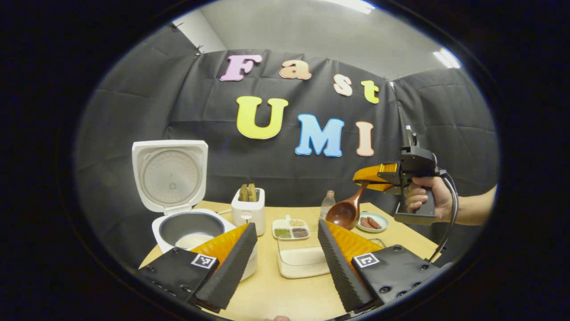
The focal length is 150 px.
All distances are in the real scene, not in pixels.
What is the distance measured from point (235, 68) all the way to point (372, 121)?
1.230 meters

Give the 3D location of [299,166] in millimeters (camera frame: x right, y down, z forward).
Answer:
(95, 26, 991)

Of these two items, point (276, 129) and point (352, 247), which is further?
point (276, 129)

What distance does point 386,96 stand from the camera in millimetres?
973

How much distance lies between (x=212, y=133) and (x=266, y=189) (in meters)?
0.587

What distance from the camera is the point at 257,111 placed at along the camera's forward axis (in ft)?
2.937

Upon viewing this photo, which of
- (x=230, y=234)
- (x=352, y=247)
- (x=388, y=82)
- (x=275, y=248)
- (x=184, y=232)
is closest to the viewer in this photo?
(x=352, y=247)

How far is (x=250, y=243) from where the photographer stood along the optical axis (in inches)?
4.66

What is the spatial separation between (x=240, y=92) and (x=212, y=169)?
0.642 meters

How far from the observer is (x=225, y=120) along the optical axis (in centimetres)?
85.8

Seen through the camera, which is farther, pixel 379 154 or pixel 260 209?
pixel 379 154

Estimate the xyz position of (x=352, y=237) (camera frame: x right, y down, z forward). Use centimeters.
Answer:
(5.8, 7.5, 9.9)

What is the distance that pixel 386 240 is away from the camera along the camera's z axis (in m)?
0.449

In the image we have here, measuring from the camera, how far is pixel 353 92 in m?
0.960

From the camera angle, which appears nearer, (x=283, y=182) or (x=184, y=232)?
(x=184, y=232)

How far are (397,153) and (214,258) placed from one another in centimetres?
147.0

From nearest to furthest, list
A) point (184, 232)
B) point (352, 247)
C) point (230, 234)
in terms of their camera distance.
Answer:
point (352, 247) → point (230, 234) → point (184, 232)

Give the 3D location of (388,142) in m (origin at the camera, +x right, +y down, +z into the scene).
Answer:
(0.932, -0.206, 1.041)

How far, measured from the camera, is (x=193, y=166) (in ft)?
1.304

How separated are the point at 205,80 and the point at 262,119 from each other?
611 millimetres

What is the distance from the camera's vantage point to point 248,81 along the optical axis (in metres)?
0.855

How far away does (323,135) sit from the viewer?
975mm

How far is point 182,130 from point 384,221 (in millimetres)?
1465
